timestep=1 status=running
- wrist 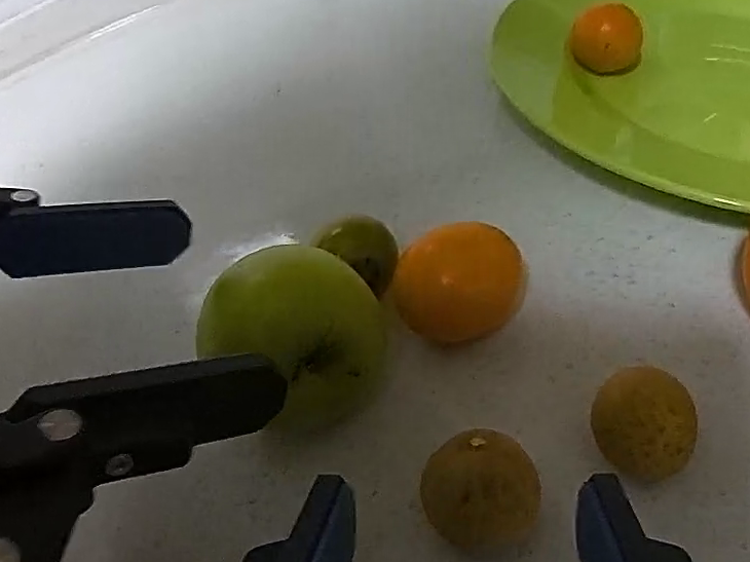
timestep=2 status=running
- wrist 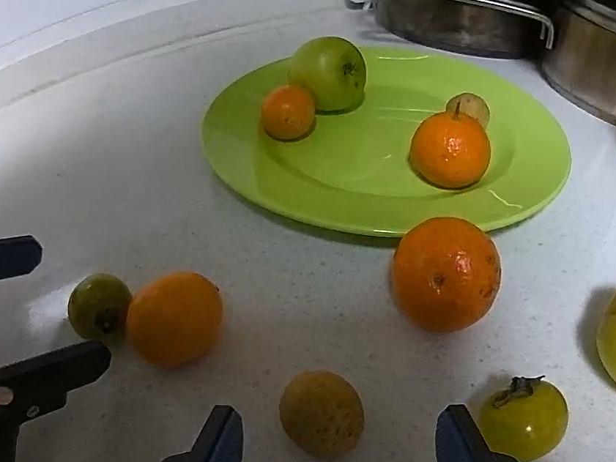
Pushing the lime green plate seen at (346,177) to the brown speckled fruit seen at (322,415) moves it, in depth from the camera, closer
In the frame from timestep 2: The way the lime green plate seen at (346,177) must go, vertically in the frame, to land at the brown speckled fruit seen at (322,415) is down.
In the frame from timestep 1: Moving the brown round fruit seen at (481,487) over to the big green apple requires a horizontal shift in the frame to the left.
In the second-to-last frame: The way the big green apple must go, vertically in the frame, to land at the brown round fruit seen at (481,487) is down.
